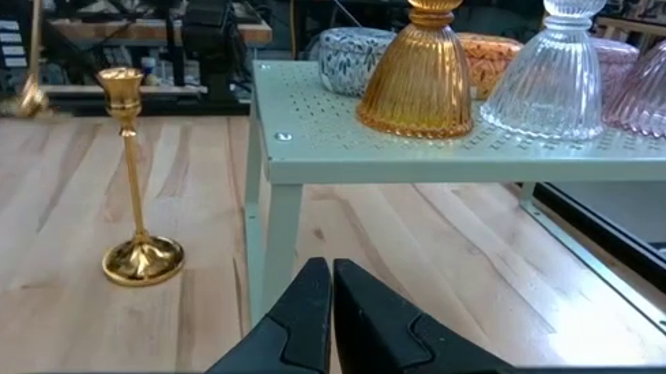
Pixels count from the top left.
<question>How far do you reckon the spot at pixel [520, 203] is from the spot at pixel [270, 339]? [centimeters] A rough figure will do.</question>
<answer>52 cm</answer>
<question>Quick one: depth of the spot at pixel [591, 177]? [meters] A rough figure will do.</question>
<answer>0.24 m</answer>
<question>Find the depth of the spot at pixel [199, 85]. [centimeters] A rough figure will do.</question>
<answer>74 cm</answer>
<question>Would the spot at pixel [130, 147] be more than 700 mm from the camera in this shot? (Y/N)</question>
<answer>N</answer>
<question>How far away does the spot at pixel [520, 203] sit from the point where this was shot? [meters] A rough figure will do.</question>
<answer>0.53 m</answer>
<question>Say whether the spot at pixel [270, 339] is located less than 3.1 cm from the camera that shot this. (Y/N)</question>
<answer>N</answer>
